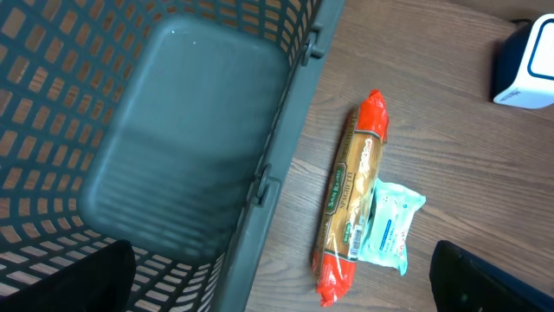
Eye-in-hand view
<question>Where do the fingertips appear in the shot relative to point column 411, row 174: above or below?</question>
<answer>below</answer>
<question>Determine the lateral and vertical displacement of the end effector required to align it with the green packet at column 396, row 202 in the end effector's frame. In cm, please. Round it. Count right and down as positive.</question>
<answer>[+18, +18]</answer>
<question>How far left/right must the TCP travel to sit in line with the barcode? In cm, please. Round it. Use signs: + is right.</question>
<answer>+11</answer>
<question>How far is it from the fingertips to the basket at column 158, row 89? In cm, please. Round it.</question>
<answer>42</answer>
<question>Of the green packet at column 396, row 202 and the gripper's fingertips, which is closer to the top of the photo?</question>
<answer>the green packet at column 396, row 202</answer>
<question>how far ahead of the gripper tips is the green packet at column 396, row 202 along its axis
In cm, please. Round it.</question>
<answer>28</answer>
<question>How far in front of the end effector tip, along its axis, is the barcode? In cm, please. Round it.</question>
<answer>23</answer>
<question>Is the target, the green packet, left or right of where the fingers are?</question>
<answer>right</answer>
